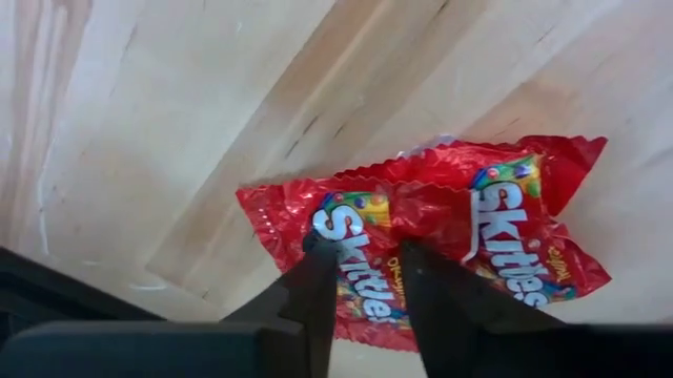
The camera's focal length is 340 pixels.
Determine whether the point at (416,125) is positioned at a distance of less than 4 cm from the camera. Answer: no
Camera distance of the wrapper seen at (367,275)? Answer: approximately 10.4 cm
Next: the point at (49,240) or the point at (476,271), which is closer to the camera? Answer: the point at (476,271)
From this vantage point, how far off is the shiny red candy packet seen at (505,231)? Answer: approximately 9.1 cm
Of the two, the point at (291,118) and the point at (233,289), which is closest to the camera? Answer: the point at (291,118)
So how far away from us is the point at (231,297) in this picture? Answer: approximately 14.7 cm
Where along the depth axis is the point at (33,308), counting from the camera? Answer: approximately 14.0 cm
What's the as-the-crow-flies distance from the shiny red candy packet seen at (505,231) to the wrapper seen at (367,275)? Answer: approximately 4.1 cm
